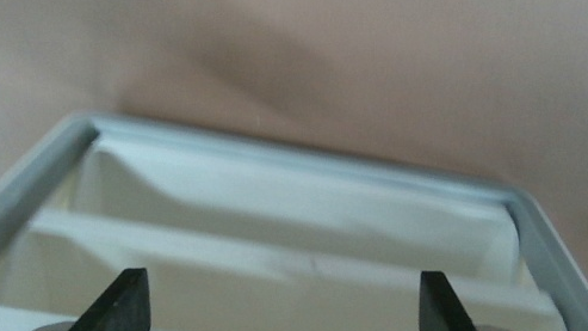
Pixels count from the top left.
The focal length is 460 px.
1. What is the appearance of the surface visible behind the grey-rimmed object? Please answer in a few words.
A plain, brownish-tan surface
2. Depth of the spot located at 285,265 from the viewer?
Approximately 0.210 m
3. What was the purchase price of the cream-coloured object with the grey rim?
The price of the object cannot be determined from the photo.
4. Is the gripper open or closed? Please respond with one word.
Open
